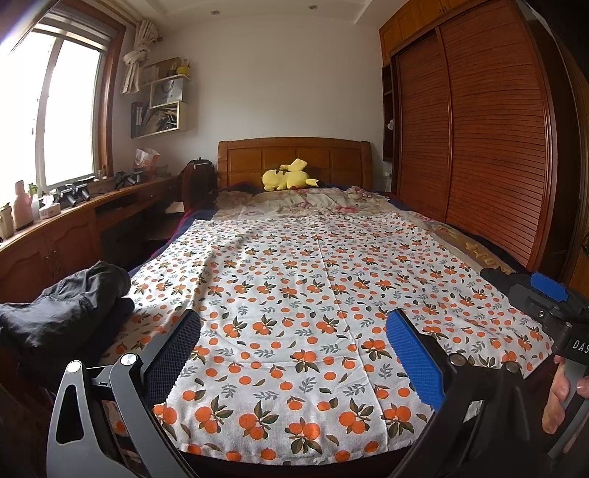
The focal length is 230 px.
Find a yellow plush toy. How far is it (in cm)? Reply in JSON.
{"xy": [291, 176], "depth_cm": 185.3}
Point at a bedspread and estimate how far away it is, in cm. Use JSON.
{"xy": [293, 374], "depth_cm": 35.0}
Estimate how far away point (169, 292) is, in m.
0.584
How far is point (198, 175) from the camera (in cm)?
143.2
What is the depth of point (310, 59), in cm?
168.6
